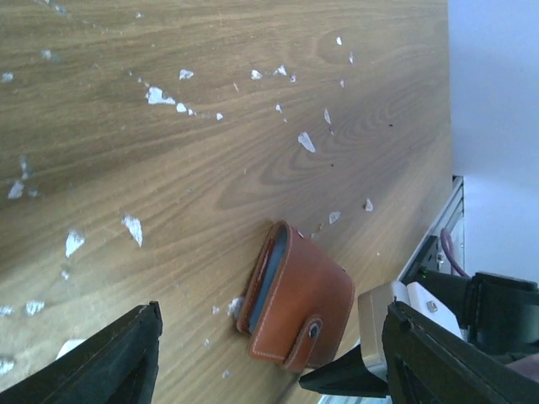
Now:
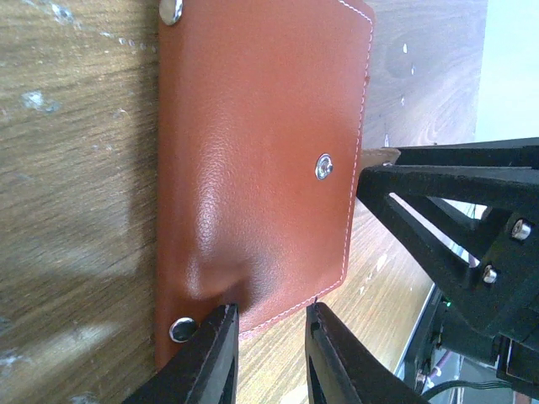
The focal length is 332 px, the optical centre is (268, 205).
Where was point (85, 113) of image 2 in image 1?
[74, 64]
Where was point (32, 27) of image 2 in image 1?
[45, 17]
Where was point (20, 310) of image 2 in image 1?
[39, 167]
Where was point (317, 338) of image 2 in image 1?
on the gripper
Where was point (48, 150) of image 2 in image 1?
[54, 81]
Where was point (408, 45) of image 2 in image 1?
[343, 38]
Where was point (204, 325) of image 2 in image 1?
on the gripper
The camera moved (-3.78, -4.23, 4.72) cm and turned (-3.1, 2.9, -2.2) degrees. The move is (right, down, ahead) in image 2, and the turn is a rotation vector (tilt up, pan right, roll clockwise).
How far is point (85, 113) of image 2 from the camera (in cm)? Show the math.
In image 1: (74, 64)
Lens distortion: small
Corrected for the turn = (74, 64) rotated by (3.1, -2.9, 2.2) degrees = (52, 29)
Disparity in y = 29 - 113 = -84 px
Pixels from centre = 29 - 205 = -176 px
Depth = (focal length · move down - pixels from centre · move ahead) / disparity = (332 · (-4.23) - (-176) · 4.72) / (-84) = (-1404.36 - (-830.72)) / (-84) = -573.64 / (-84) = 6.8 cm
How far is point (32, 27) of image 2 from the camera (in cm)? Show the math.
In image 1: (45, 17)
Lens distortion: small
Corrected for the turn = (45, 17) rotated by (3.1, -2.9, 2.2) degrees = (20, -25)
Disparity in y = -25 - 27 = -52 px
Pixels from centre = -25 - 205 = -230 px
Depth = (focal length · move down - pixels from centre · move ahead) / disparity = (332 · (-4.23) - (-230) · 4.72) / (-52) = (-1404.36 - (-1085.6)) / (-52) = -318.76 / (-52) = 6.1 cm
